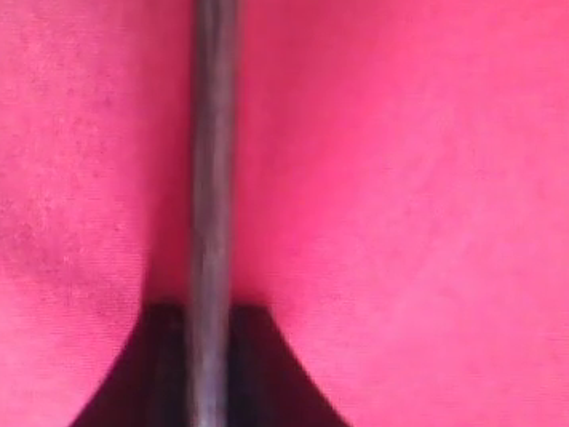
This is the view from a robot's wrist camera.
From where this photo was taken, how far away is the surface at <155, 256>, in millimeters? Roughly is fine.
The depth is 110 mm.
What is the distance between the camera and the surface at <15, 128>, in millimeters? Roughly is fine.
Maybe 101 mm.
200 mm — is the surface at <274, 120> closer than that to the camera?
yes
quick q: the surface at <13, 135> under 40 mm from the cam?
no
